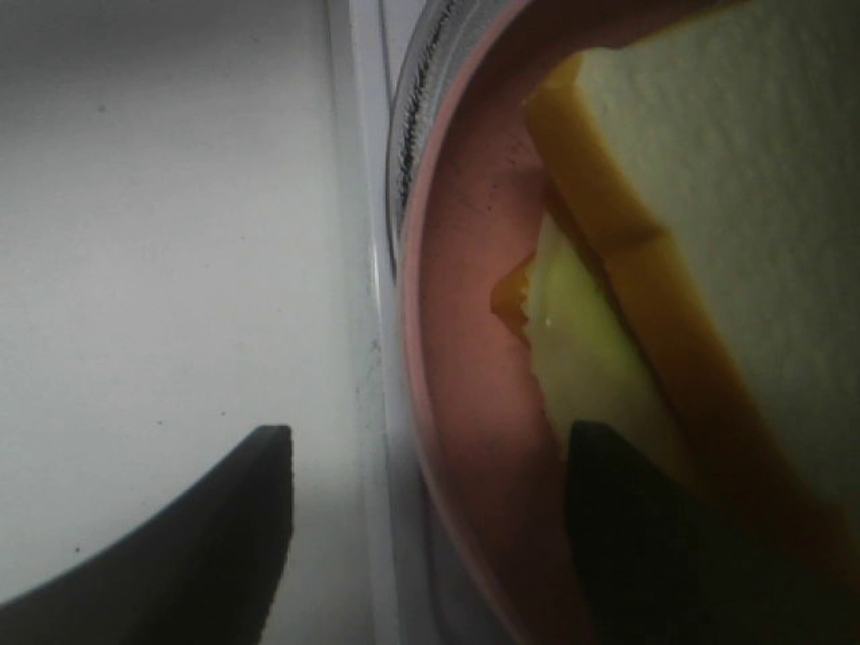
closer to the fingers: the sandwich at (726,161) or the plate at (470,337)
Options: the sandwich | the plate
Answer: the plate
